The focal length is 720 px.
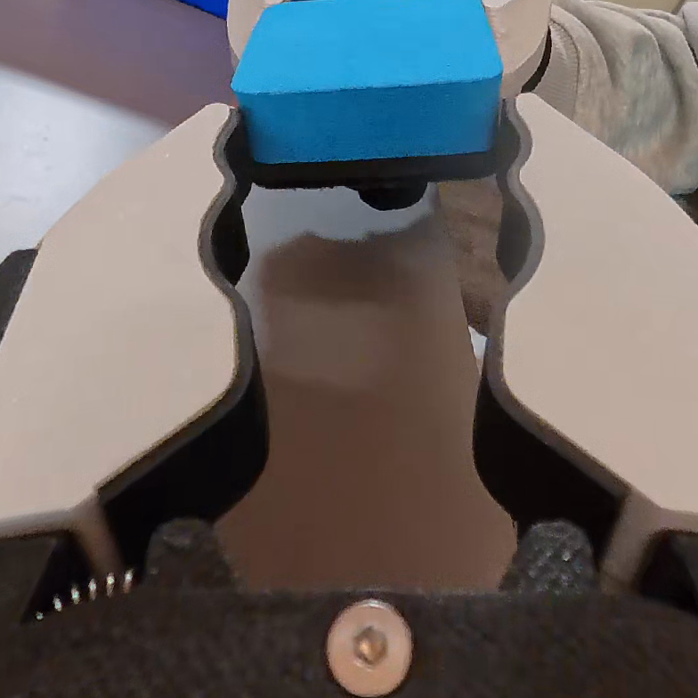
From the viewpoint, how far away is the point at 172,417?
7.5cm

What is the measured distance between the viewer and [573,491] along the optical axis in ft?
0.23

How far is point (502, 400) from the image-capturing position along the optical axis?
0.247 feet

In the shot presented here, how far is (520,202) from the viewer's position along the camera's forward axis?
96mm

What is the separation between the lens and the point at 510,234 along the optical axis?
10.1 centimetres

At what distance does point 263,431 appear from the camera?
8.7 centimetres

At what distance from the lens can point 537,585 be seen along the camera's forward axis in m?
0.06

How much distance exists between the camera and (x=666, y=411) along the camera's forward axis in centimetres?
7.3
